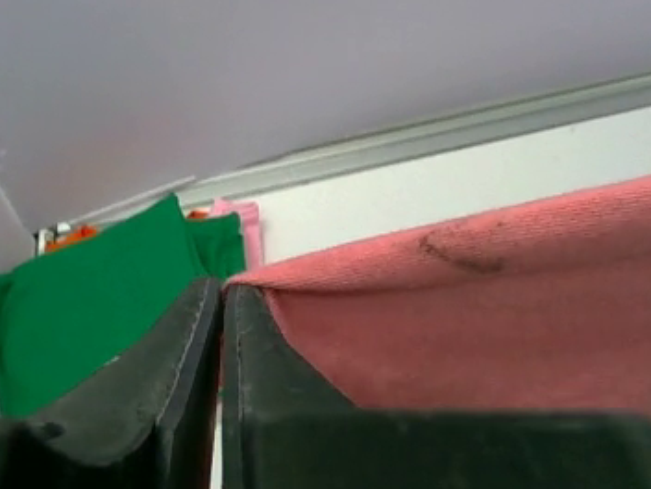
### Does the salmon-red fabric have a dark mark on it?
Yes, a dark smudge.

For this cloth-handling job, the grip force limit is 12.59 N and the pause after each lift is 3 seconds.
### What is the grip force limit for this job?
The grip force limit is 12.59 N.

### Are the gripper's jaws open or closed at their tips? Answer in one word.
Closed

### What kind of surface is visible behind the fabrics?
There is a plain white surface with a grey strip along its edge.

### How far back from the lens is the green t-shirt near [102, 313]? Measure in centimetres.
69.9 centimeters

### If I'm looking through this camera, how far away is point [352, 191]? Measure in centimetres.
83.2 centimeters

